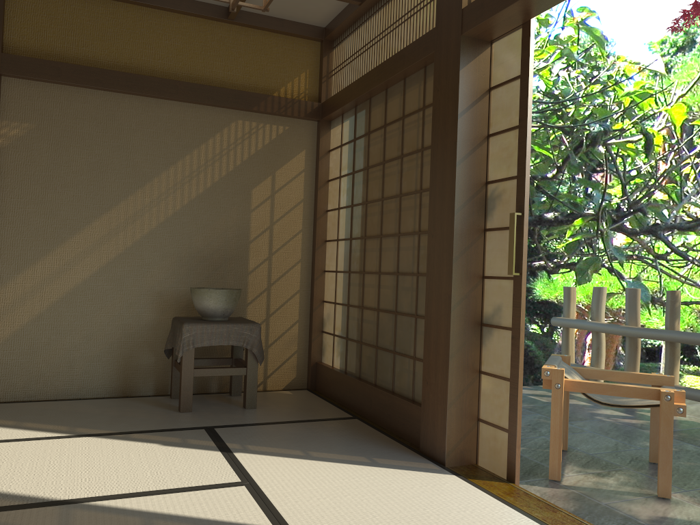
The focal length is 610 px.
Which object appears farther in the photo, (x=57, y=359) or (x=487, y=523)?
(x=57, y=359)

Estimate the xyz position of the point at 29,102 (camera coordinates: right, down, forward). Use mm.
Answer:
(-2234, -1111, 4220)

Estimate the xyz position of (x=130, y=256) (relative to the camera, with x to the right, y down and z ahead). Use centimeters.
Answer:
(-163, -4, 449)

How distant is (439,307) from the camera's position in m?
3.21

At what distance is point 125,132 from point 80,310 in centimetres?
134

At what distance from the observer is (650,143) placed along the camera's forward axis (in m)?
8.13

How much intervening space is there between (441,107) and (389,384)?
1755 millimetres

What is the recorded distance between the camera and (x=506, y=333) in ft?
9.89

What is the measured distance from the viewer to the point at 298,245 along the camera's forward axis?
501cm

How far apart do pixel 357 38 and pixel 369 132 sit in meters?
0.83

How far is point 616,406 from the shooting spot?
328cm

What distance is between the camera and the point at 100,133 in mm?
4404

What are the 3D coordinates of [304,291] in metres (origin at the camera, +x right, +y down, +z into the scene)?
(-0.38, 0.24, 5.04)

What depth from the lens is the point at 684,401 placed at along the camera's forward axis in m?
3.08

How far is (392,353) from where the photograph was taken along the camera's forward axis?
12.7ft

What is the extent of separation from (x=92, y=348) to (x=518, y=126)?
3298mm

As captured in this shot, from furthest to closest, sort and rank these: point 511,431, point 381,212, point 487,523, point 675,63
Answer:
point 675,63, point 381,212, point 511,431, point 487,523

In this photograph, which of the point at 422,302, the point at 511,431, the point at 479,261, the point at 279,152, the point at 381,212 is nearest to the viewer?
the point at 511,431

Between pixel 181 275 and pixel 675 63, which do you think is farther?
pixel 675 63

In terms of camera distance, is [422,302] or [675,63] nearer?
[422,302]

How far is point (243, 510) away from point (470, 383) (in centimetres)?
134

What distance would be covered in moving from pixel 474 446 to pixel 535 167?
6.58 metres

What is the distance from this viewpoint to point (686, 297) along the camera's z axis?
7.80m
